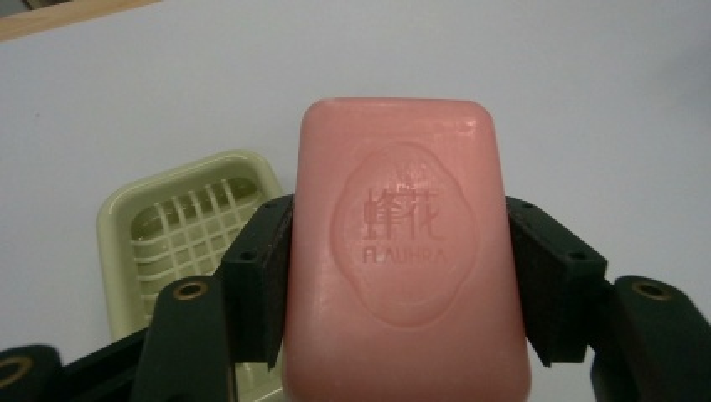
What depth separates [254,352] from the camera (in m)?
0.069

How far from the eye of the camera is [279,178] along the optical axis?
0.723 feet

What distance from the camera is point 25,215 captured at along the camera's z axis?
200mm

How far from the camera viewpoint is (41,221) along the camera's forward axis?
19.8cm

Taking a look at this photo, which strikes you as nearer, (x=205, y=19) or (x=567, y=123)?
(x=567, y=123)

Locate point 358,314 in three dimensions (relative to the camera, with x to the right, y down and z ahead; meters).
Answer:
(0.001, 0.021, 0.068)

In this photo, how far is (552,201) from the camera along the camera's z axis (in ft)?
0.720

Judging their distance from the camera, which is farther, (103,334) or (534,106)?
(534,106)

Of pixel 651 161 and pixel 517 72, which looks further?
pixel 517 72

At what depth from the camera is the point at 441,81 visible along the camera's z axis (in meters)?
0.270

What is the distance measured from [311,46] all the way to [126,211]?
0.604ft

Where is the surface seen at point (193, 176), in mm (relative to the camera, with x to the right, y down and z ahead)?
(-82, -12, 185)

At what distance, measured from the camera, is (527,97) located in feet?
0.870

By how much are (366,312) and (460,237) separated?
2.3cm

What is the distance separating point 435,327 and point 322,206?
1.24 inches

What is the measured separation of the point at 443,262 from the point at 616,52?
332 mm

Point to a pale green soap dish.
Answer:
(180, 221)

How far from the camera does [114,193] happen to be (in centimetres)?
17.3
